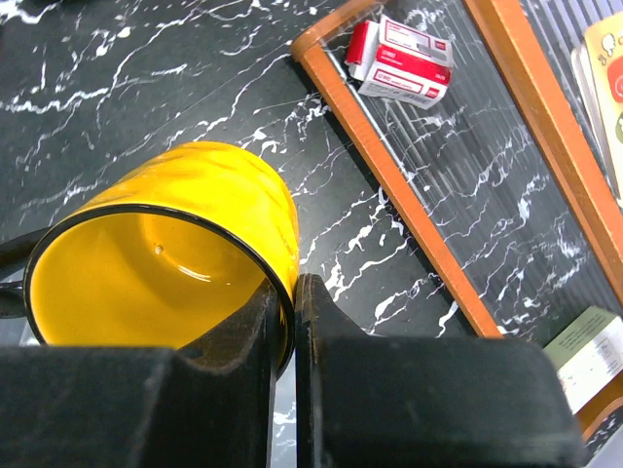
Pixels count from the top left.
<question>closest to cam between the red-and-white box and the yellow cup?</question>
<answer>yellow cup</answer>
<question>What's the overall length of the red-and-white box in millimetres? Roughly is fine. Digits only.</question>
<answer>88</answer>
